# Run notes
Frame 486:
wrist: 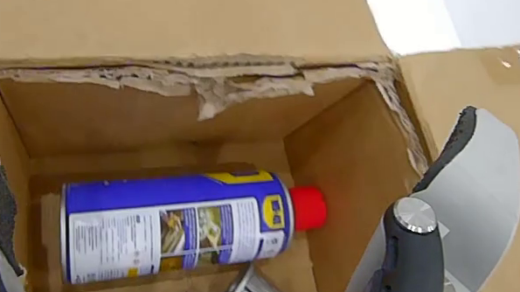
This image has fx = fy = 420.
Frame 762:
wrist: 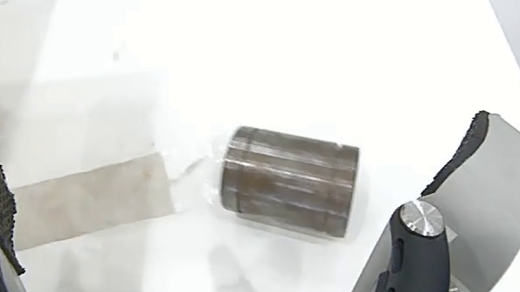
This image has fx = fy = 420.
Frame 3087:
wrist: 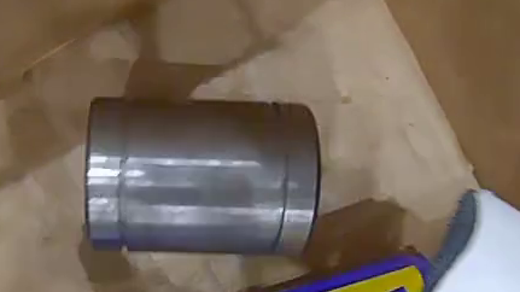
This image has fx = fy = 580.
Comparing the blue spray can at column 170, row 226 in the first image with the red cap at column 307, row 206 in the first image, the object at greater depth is the red cap.
